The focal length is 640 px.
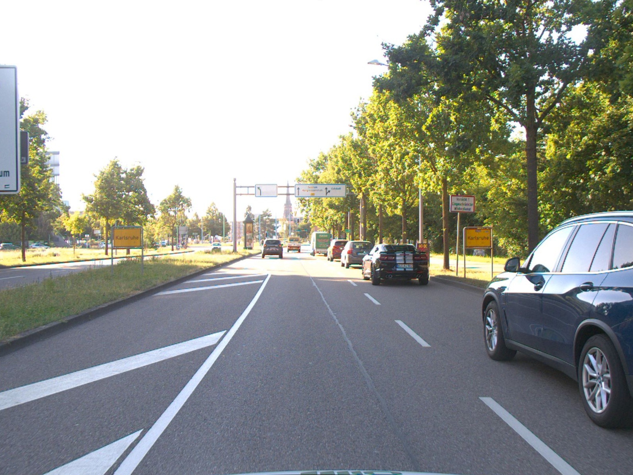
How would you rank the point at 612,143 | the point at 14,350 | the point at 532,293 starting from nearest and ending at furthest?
the point at 532,293
the point at 14,350
the point at 612,143

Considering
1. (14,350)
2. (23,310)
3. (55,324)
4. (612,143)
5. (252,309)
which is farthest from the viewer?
(612,143)

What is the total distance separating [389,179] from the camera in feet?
122

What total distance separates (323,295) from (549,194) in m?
22.3

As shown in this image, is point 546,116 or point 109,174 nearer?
point 546,116

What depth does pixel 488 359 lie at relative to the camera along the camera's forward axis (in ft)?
27.4

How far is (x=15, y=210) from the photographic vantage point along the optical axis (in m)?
44.4

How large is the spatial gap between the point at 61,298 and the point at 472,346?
9.42m

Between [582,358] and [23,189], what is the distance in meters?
8.77

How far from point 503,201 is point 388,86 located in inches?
1161

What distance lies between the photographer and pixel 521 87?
55.4ft

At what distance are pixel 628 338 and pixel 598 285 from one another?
52 centimetres

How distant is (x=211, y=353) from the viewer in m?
8.54

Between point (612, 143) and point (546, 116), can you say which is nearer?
point (546, 116)

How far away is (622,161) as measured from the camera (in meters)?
26.6

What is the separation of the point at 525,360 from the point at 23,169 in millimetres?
8077

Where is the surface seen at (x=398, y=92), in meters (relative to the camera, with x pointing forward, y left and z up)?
(18.28, -2.36, 3.96)

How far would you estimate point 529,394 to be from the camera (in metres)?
6.43

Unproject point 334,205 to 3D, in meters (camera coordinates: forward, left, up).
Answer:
(64.99, -1.84, 3.12)

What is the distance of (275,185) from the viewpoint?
62.0m

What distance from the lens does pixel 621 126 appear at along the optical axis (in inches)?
1087

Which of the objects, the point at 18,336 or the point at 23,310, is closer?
the point at 18,336

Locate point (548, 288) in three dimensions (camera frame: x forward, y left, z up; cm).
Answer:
(657, -238, -50)
